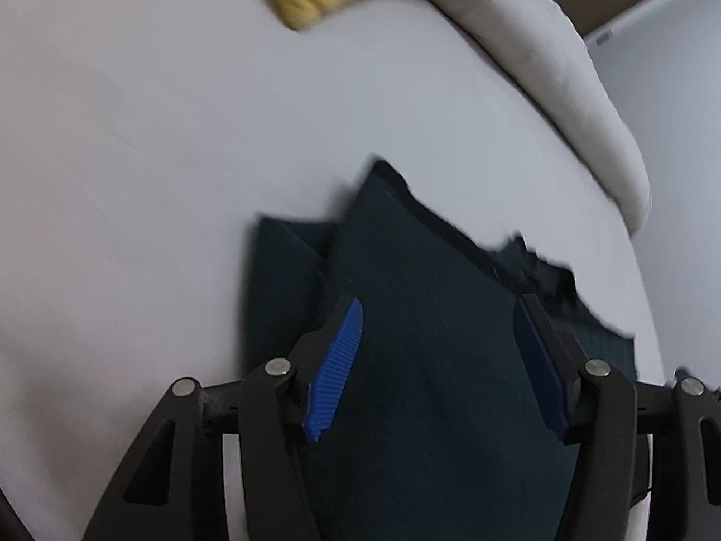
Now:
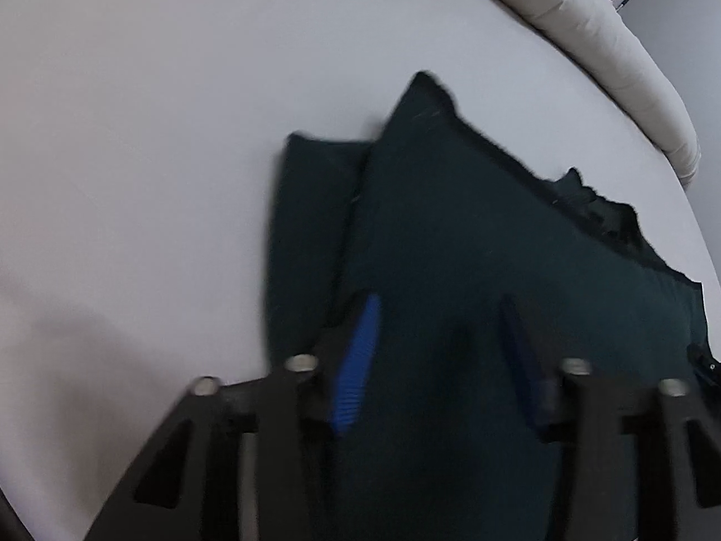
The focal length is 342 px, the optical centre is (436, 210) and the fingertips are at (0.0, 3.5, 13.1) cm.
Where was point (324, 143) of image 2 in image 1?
[291, 224]
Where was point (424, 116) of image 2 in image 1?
[380, 198]
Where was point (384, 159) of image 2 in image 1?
[345, 238]
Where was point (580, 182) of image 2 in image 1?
[523, 248]
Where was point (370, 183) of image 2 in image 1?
[332, 260]
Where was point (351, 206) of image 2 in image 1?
[315, 279]
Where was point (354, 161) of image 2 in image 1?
[319, 240]
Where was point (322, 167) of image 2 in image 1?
[289, 247]
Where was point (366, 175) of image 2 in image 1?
[329, 252]
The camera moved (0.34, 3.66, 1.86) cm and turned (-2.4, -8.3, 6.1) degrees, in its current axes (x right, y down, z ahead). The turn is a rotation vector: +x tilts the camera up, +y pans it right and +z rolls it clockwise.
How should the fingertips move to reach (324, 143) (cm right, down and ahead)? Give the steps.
In image 1: (291, 224)
Lens distortion: too large to triangulate
Depth ≈ 14.6 cm
Right of the camera ≈ -5.0 cm
Down from the camera ≈ -3.0 cm
From the fingertips = (right, down, depth) - fingertips = (-5.0, -3.0, 14.6) - (0.0, 3.5, 13.1) = (-5.0, -6.5, 1.5) cm
Between the fingers? no
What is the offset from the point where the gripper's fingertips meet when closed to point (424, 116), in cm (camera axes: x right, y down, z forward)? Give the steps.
In image 1: (380, 198)
Lens distortion: small
Without the rotation = (380, 198) rotated by (2.4, 8.3, -6.1) degrees = (428, 187)
Disparity in y = 187 - 116 = 71 px
Pixels from centre = 187 - 210 = -23 px
Depth = (focal length · move down - pixels from centre · move ahead) / disparity = (342 · 3.66 - (-23) · 1.86) / 71 = (1251.72 - (-42.78)) / 71 = 1294.5 / 71 = 18.2 cm
Right of the camera = (x - centre x) · depth / focal length = (424 - 436) · 18.2 / 342 = -0.6 cm
Down from the camera = (y - centre y) · depth / focal length = (116 - 210) · 18.2 / 342 = -5.0 cm
From the fingertips = (right, down, depth) - fingertips = (-0.6, -5.0, 18.2) - (0.0, 3.5, 13.1) = (-0.6, -8.5, 5.1) cm
Between the fingers? no
